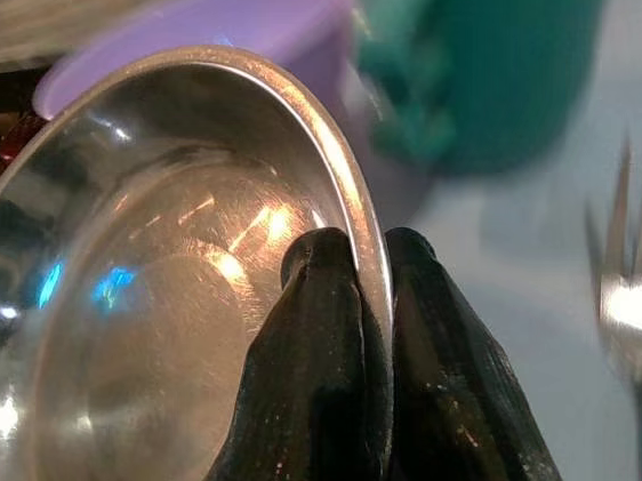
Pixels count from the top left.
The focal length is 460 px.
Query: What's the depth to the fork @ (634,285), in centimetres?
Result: 11.9 cm
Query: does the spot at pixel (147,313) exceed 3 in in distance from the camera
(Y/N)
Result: Y
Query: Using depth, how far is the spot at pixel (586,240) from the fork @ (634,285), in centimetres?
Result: 1.8 cm
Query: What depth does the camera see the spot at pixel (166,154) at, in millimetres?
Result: 154 mm
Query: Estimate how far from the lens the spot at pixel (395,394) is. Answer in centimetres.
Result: 6.6 cm
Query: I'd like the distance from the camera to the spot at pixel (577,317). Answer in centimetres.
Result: 12.0 cm
